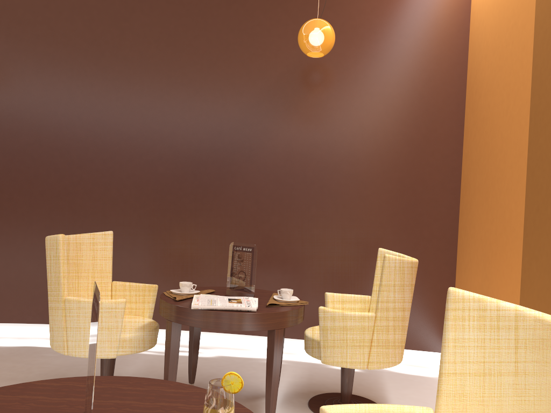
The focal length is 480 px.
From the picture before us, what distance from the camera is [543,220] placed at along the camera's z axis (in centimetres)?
241

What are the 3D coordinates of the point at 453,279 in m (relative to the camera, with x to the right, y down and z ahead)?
(1.56, 0.64, 4.16)

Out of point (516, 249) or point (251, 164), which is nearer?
point (516, 249)

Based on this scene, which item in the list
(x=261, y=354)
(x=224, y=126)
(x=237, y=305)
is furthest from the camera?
(x=224, y=126)

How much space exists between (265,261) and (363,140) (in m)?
1.41

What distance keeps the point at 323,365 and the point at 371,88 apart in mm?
2442

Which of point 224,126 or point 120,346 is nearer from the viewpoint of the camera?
point 120,346

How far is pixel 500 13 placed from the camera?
3.34 meters

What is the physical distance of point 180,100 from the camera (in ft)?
14.4

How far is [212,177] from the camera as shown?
438cm

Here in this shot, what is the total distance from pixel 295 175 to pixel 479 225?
1610 millimetres

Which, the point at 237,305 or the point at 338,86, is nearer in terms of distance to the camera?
the point at 237,305

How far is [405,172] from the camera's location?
4.24 meters

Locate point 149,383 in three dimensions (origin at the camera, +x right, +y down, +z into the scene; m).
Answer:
(-0.37, 0.51, 1.39)

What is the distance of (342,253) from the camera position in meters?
4.29

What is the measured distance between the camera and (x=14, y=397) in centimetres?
123

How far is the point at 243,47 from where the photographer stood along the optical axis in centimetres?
440

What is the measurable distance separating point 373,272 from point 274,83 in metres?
1.94

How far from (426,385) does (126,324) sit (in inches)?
88.2

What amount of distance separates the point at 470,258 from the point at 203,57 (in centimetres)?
290

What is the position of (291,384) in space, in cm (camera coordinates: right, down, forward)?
(12, 127, 341)

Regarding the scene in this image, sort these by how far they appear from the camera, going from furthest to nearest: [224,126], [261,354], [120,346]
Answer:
[224,126] > [261,354] > [120,346]

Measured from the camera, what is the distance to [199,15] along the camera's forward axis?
14.5 feet
